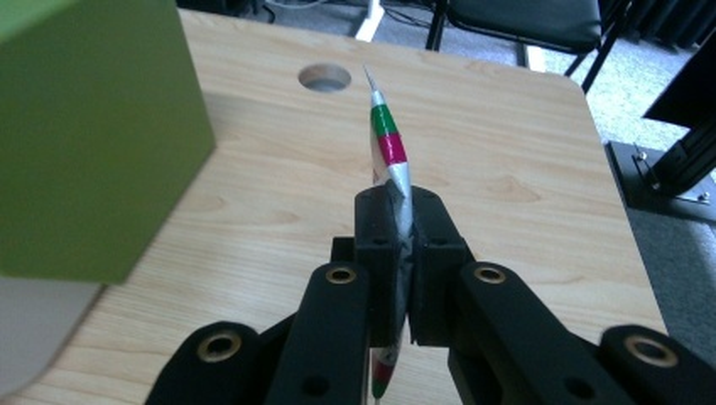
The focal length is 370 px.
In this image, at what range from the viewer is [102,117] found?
0.164 meters

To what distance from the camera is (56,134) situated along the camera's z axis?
0.143m

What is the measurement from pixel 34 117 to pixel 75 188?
0.035 m

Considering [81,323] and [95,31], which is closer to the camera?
[95,31]

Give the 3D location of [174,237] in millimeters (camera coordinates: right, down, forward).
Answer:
(-112, 21, 224)

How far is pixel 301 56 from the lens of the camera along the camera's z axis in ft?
1.214

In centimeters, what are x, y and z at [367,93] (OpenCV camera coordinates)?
(0.9, -9.9, 33.6)

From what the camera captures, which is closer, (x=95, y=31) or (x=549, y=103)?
(x=95, y=31)

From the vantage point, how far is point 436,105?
33.2 centimetres

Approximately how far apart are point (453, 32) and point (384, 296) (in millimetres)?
1917

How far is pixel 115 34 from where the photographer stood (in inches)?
6.41

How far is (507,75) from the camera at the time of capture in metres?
0.375

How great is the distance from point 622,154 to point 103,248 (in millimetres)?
1506

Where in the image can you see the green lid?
(93,127)

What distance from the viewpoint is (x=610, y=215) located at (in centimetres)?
26.0

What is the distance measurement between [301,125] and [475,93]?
17.0 cm

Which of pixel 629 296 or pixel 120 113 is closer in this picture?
pixel 120 113

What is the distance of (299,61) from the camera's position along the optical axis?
1.193 feet
